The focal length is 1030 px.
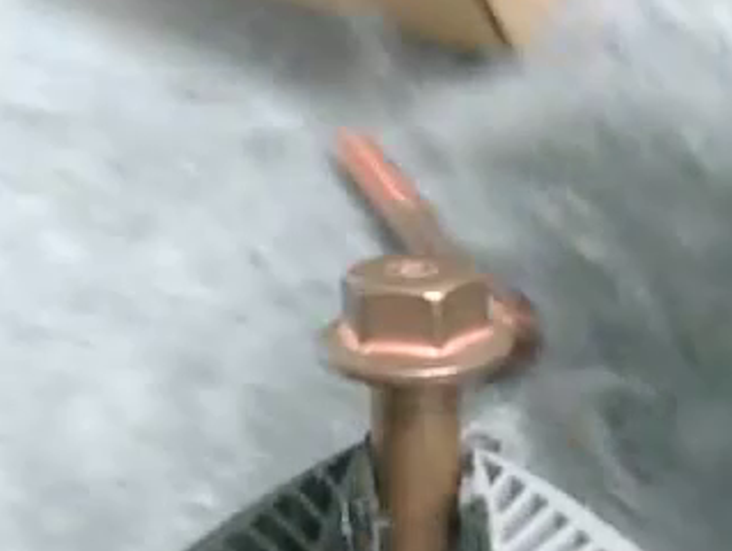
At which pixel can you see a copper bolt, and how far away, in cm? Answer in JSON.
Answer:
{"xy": [416, 361], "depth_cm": 10.8}

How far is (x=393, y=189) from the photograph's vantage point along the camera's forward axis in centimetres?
25.0

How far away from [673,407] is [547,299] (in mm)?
37

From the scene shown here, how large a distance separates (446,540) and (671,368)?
4.13 inches

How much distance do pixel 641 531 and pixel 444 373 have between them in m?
0.105

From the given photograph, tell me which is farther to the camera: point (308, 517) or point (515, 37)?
point (515, 37)

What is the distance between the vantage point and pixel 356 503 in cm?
11.5

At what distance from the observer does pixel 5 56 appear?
0.350 metres

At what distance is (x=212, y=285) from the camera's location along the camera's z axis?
0.268 meters

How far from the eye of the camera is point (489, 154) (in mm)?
249

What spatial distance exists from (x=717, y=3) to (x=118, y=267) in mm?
167

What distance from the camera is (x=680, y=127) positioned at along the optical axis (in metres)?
0.230

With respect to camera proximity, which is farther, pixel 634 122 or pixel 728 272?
pixel 634 122

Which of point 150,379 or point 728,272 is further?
point 150,379

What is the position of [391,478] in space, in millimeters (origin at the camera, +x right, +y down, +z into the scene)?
(3, 23, 115)

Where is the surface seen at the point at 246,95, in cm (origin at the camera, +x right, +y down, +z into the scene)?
(-3.3, -5.0, 29.4)

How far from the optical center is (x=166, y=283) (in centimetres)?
27.5

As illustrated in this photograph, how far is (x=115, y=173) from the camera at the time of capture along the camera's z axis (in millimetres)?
303
